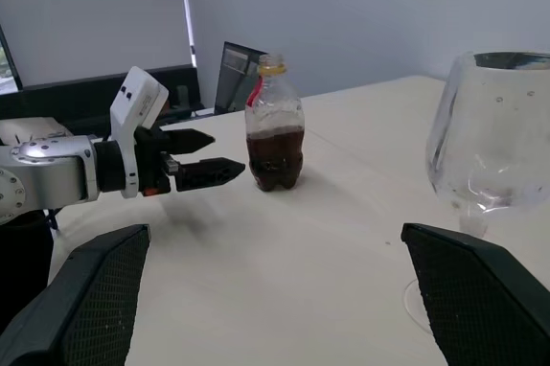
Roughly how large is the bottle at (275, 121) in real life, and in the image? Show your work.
Physical size ≈ 14.8 cm
Edge pixels: (275, 56), (275, 188)
Size in pixels = 188 - 56 = 132 px
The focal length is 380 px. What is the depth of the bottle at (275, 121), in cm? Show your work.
Distance = focal length · physical size / size in pixels = 380 · 14.8 / 132 = 42.6 cm
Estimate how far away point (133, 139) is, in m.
0.341
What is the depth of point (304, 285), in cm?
31.0
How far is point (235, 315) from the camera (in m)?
0.292
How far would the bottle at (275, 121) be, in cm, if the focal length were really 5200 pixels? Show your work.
Distance = focal length · physical size / size in pixels = 5200 · 14.8 / 132 = 583.0 cm
